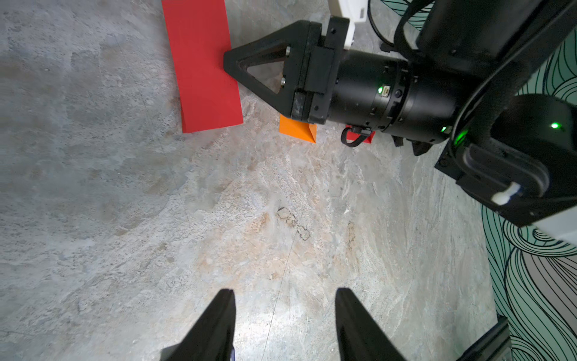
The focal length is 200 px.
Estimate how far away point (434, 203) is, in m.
0.447
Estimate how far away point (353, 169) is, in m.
0.329
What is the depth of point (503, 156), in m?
0.139
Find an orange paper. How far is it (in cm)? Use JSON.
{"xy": [307, 136], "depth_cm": 28.9}
